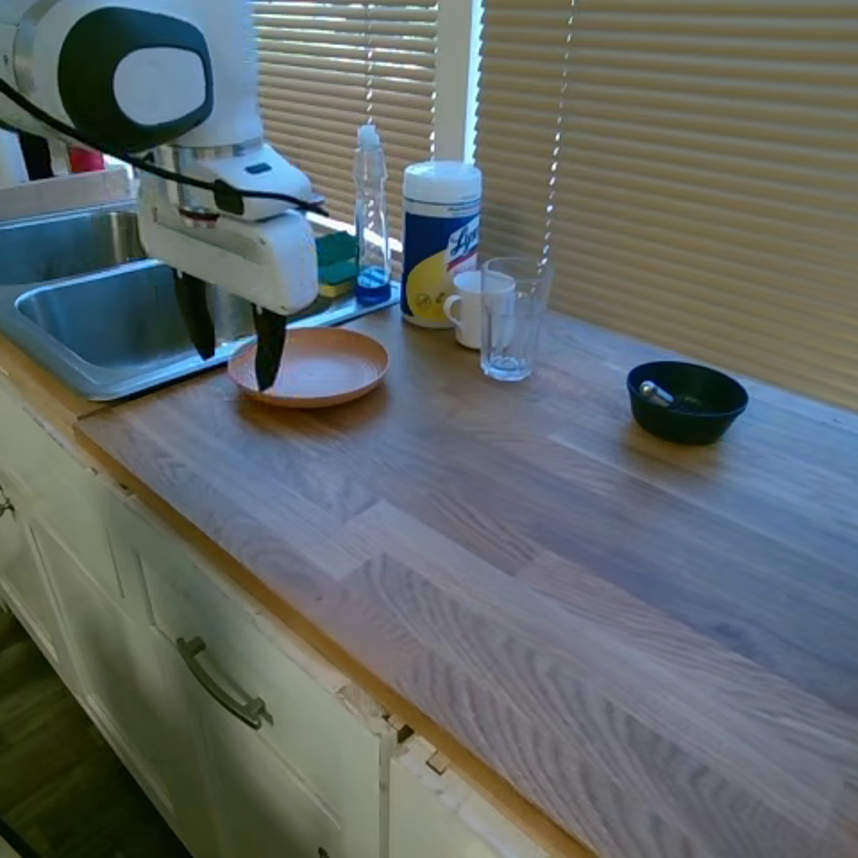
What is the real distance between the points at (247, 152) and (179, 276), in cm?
16.0
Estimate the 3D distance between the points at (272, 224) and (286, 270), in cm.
3.6
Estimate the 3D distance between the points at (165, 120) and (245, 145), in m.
0.088
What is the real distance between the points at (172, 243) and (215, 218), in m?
0.080
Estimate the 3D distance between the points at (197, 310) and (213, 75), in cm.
23.9
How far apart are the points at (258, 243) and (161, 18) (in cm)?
16.5
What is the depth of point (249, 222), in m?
0.540
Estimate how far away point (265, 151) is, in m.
0.566
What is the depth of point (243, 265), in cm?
58.1
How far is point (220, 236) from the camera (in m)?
0.588
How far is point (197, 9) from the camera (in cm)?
47.3
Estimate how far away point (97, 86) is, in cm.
42.8
